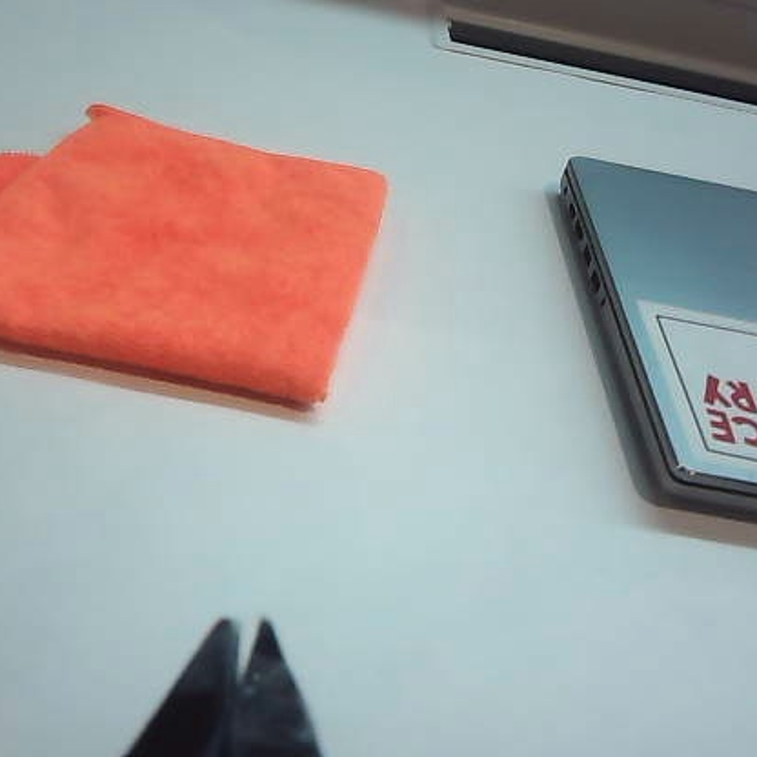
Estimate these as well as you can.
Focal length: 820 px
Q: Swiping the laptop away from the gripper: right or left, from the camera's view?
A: Right
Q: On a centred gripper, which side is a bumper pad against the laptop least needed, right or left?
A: Left
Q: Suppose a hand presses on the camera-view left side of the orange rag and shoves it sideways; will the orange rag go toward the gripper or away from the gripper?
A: Toward the gripper
